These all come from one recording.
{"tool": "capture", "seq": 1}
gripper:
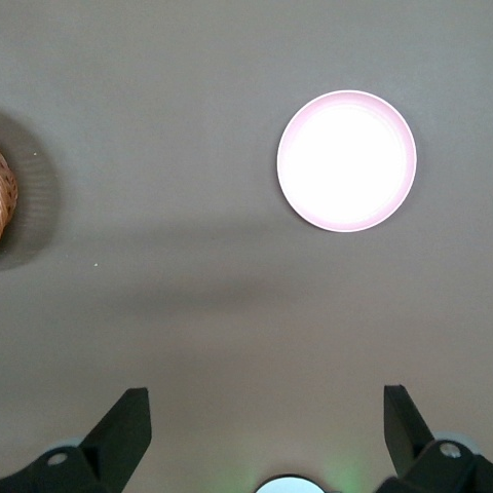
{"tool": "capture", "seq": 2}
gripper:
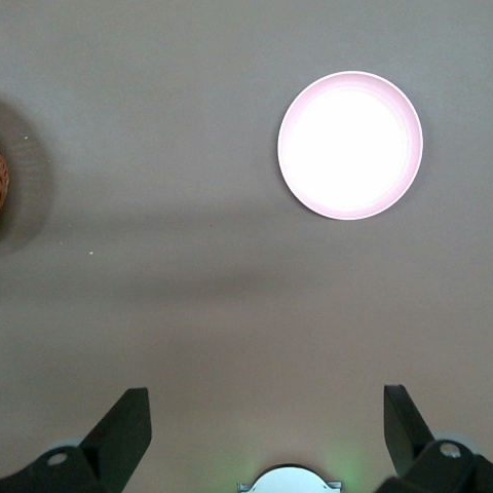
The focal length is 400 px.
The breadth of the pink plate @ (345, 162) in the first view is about 197 mm.
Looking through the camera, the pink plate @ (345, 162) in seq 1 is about 572 mm away.
